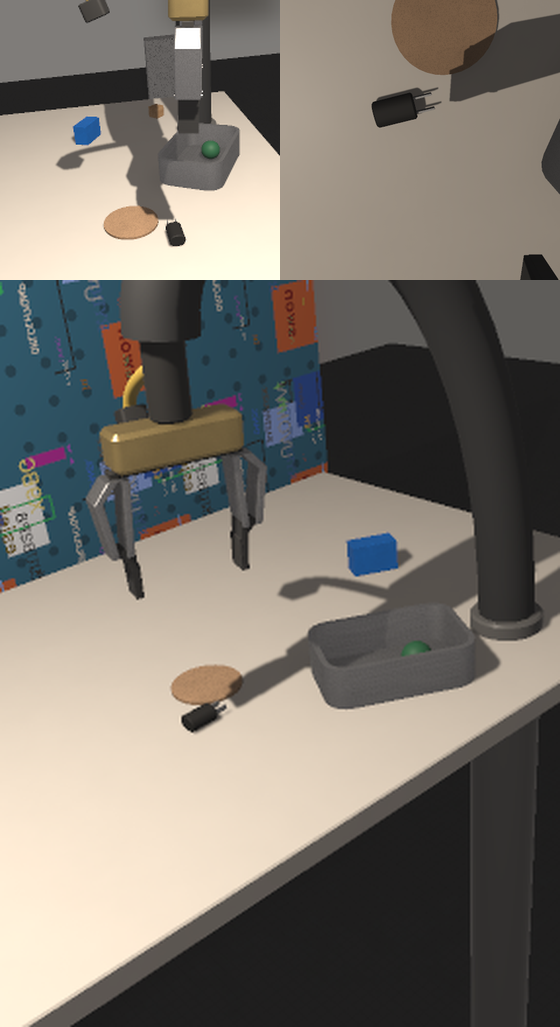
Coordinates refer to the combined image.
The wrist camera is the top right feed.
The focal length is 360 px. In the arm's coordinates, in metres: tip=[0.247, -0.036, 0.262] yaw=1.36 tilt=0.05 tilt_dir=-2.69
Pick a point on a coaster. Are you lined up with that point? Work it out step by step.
Coaster: pixel (444, 19)
Where the gripper would land: (401, 138)
Error right in the image ≈ 0.034 m
Error up in the image ≈ 0.103 m
Image right, in the arm's axes = (cos(yaw), sin(yaw)) = (cos(1.36), sin(1.36)) = (0.209, 0.978)
Image up, in the arm's axes = (-sin(yaw), cos(yaw)) = (-0.978, 0.209)
Move = error right × image right + error up × image up = 0.034 × (0.209, 0.978) + 0.103 × (-0.978, 0.209) = (-0.094, 0.055) m
Goal = tip + move = (0.247, -0.036) + (-0.094, 0.055) = (0.153, 0.019) m
Distance to move = √((-0.094)² + 0.055²) = 0.109 m
Lined up (within 0.02 m)? 0.109 ≥ 0.02, so no
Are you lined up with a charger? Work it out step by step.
Charger: pixel (397, 109)
Where the gripper would land: (401, 138)
Error right in the image ≈ -0.004 m
Error up in the image ≈ 0.031 m
Image right, in the arm's axes = (cos(yaw), sin(yaw)) = (cos(1.36), sin(1.36)) = (0.209, 0.978)
Image up, in the arm's axes = (-sin(yaw), cos(yaw)) = (-0.978, 0.209)
Move = error right × image right + error up × image up = -0.004 × (0.209, 0.978) + 0.031 × (-0.978, 0.209) = (-0.031, 0.003) m
Goal = tip + move = (0.247, -0.036) + (-0.031, 0.003) = (0.216, -0.033) m
Distance to move = √((-0.031)² + 0.003²) = 0.031 m
Lined up (within 0.02 m)? 0.031 ≥ 0.02, so no
